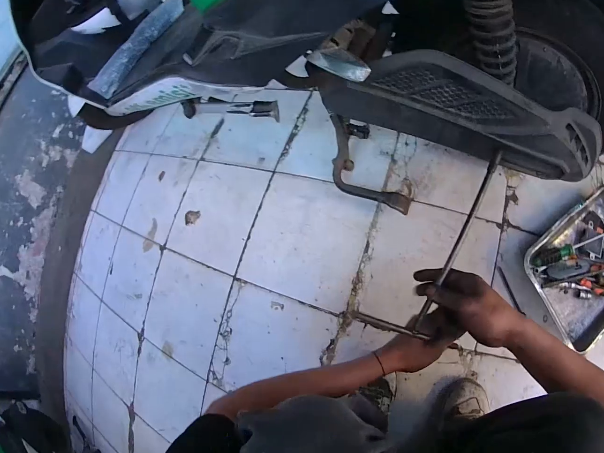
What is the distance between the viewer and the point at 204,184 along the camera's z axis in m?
0.854

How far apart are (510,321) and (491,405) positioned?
14.11 inches

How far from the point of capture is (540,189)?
532 mm

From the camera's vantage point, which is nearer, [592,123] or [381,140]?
[592,123]

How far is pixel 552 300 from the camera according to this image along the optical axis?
451mm

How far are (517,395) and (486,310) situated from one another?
0.389 m

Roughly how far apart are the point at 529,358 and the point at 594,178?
65.5 cm

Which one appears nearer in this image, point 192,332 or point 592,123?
point 592,123

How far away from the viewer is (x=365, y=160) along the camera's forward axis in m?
0.702

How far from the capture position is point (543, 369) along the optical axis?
0.715 feet

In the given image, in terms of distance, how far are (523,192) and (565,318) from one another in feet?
1.088

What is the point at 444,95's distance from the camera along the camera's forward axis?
0.301m

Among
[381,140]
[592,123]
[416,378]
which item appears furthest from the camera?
[381,140]

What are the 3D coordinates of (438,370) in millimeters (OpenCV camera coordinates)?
(278, 306, 504)

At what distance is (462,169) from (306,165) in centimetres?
39.7

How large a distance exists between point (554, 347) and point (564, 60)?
40.6 centimetres

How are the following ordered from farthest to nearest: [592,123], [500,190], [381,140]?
[381,140], [500,190], [592,123]

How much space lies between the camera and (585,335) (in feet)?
1.227

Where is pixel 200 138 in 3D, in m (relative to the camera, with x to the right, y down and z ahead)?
(-0.359, -0.302, 0.920)

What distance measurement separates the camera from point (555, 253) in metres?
0.446

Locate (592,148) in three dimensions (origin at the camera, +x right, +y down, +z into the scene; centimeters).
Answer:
(41.7, -13.0, 24.9)

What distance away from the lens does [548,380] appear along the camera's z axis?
0.210 m
